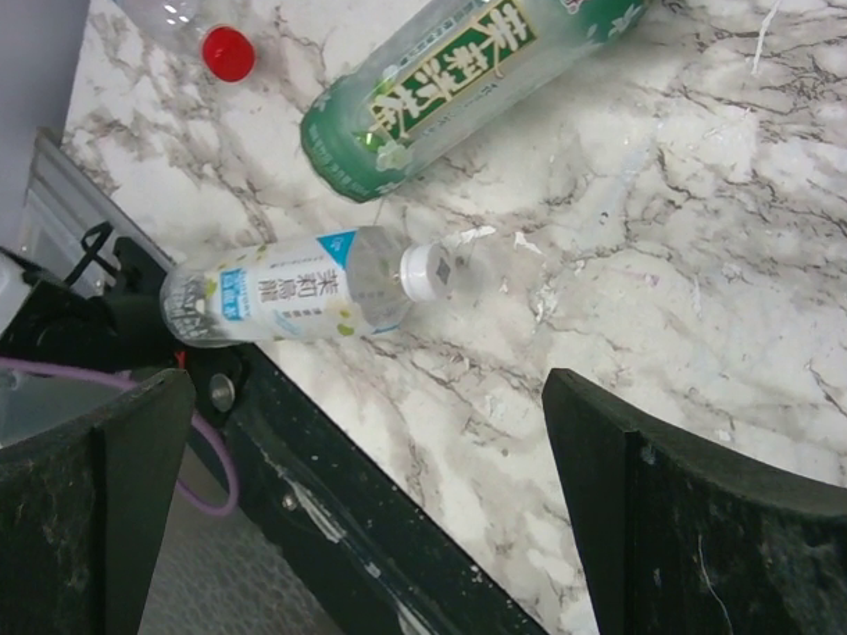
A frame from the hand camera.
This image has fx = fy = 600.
Query: Sweeping across the image from its left edge, which of the white bottle seen at column 332, row 286 or the green bottle seen at column 515, row 20 would the gripper draw level with first?
Result: the white bottle
Query: If the column index for the green bottle seen at column 515, row 20 were accidentally copied from the white bottle seen at column 332, row 286, would it be too small or too large, with columns numbered left to right?
Result: too small
Query: Scanning the photo from top to bottom, do you reach the white bottle seen at column 332, row 286 before the green bottle seen at column 515, row 20?
Result: no
